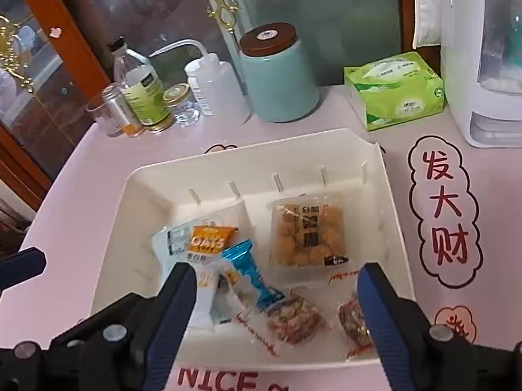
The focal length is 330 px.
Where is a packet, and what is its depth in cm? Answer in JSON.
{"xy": [306, 236], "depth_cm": 33.7}
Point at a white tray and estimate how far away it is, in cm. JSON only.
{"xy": [173, 192], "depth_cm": 44.4}
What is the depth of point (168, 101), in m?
0.552
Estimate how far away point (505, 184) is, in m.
0.350
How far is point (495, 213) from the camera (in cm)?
33.3
